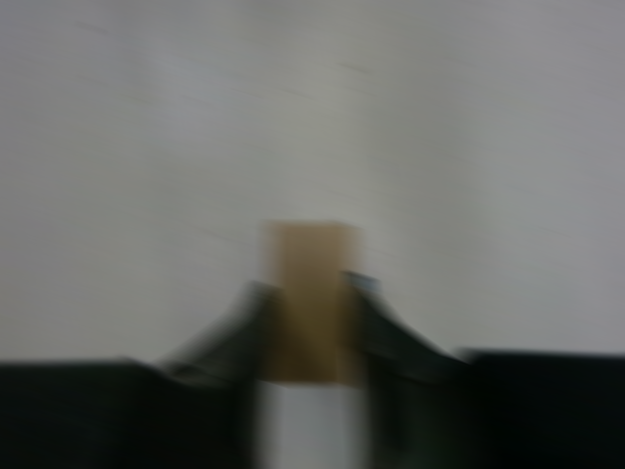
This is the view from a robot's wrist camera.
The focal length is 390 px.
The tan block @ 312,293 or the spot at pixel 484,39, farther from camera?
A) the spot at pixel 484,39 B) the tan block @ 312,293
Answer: A
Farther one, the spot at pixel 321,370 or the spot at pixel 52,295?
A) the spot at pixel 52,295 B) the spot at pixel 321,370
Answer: A
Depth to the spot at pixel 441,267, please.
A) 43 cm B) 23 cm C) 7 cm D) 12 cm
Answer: B
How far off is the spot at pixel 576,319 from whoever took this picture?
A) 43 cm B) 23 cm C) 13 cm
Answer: B
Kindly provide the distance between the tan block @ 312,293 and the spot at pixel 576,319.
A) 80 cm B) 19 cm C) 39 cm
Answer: B
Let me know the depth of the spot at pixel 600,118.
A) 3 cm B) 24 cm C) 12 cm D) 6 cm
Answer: B
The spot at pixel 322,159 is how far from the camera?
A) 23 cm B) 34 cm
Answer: A
